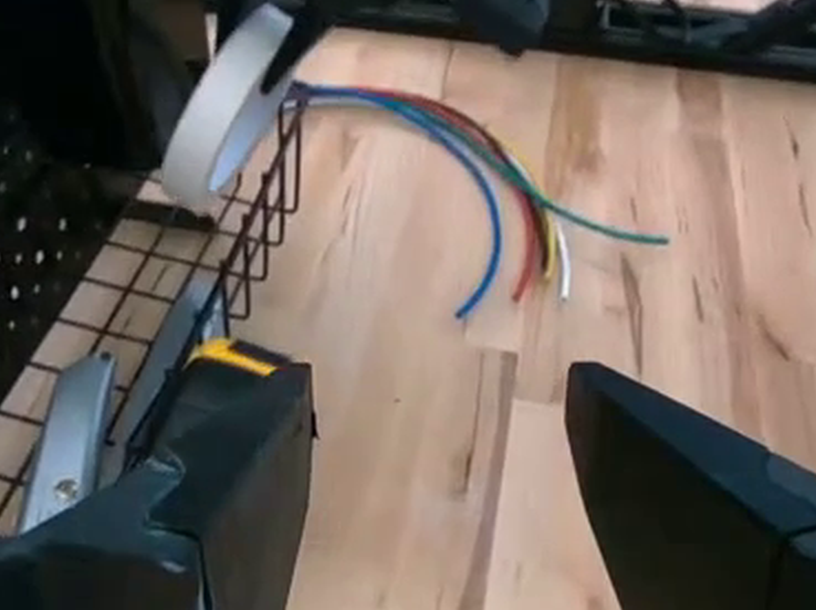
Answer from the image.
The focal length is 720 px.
the white tape roll near x=231, y=113 z distance from camera (millimetres): 292
lateral correction for the white tape roll near x=231, y=113: left
